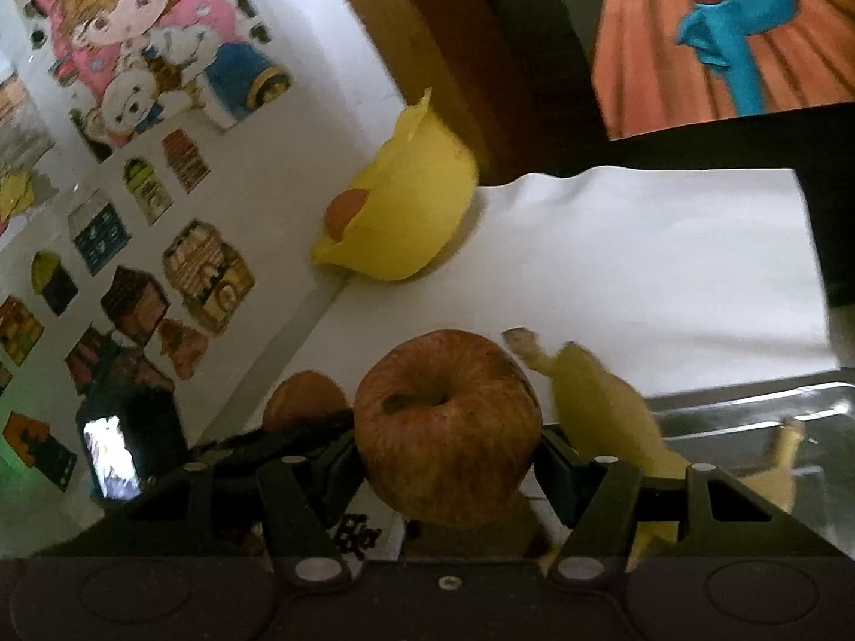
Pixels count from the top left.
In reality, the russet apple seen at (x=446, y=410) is 5.3 centimeters wide.
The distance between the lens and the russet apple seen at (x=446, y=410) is 11.5 centimeters.
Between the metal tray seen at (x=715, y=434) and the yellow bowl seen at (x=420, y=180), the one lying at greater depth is the yellow bowl.
